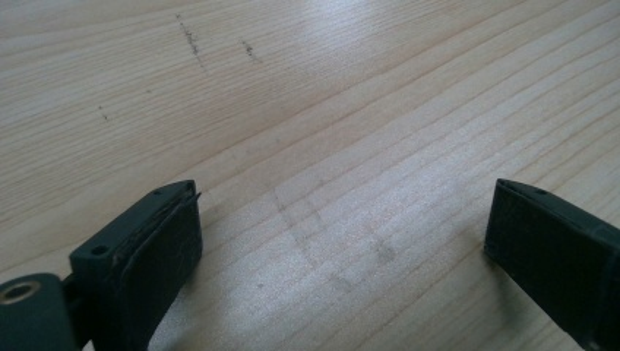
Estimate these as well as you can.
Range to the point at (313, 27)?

about 14.7 cm

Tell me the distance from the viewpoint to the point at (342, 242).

about 10.0 cm

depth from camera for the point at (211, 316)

about 9.0 cm

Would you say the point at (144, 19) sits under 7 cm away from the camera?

no

